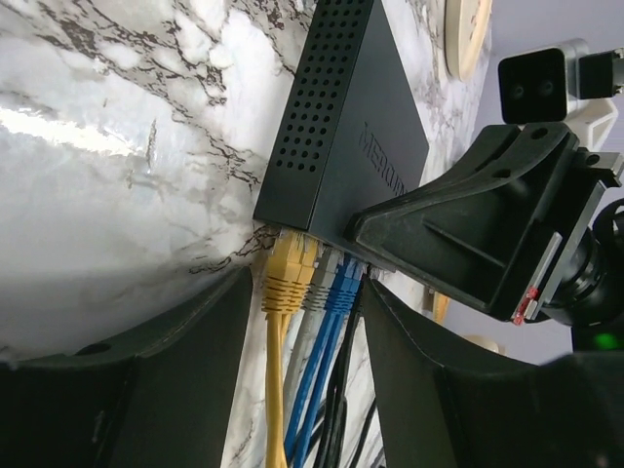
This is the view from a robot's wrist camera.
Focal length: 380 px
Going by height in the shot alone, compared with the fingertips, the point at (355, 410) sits lower.
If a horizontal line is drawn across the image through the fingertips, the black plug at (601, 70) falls above it.
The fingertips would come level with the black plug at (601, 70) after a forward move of 11.5 cm.
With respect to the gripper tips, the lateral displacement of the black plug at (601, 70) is 15.8 cm right.
